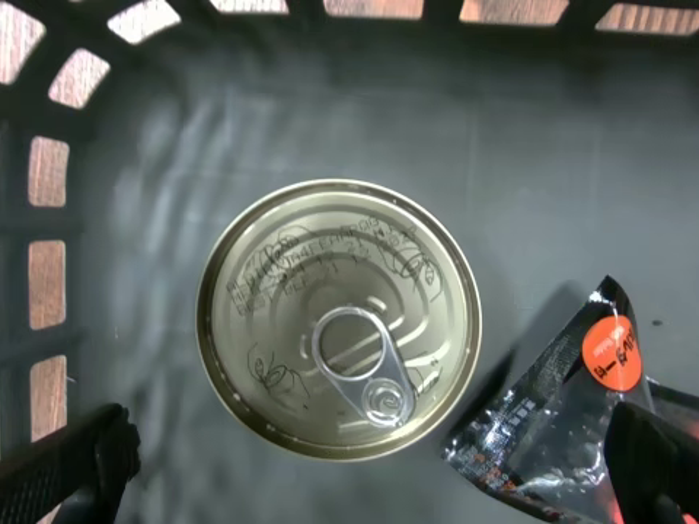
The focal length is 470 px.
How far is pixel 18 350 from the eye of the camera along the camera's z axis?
0.131 meters

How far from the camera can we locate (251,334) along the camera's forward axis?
12.9cm

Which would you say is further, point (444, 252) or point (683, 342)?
point (683, 342)

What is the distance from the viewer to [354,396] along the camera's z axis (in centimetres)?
12.7

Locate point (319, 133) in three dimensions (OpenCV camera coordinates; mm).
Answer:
(-9, -41, 152)

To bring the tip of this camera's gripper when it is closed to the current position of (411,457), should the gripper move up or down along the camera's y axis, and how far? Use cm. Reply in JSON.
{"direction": "down", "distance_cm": 3.2}

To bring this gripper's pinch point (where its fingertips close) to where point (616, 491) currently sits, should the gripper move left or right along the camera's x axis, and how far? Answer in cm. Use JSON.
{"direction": "right", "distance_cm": 4.9}

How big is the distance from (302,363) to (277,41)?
0.313 ft

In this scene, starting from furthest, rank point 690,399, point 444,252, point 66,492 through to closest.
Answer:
1. point 690,399
2. point 444,252
3. point 66,492

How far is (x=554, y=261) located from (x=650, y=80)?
61 mm

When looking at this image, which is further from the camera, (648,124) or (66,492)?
(648,124)

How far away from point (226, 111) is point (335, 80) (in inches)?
1.44

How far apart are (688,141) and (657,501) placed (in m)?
0.113

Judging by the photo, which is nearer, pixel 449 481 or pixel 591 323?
pixel 591 323

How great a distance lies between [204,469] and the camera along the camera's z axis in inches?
6.58

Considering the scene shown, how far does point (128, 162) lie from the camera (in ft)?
0.508

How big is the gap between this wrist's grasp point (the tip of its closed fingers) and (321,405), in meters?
0.036

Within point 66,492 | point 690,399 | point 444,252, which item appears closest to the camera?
point 66,492

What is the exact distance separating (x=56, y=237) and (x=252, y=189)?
0.058m

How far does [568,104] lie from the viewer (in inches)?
5.59

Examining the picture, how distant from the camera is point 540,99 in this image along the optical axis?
0.468 ft

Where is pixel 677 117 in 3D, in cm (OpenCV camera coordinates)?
(10.1, -4.5, 13.9)

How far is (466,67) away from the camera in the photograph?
0.142m

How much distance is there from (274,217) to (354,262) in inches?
0.95

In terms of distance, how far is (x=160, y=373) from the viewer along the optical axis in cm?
16.5

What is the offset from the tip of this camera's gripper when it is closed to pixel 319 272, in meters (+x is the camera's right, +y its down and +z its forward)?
(-0.011, -0.031, 0.030)

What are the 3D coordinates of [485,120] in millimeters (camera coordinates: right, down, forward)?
(43, -44, 146)
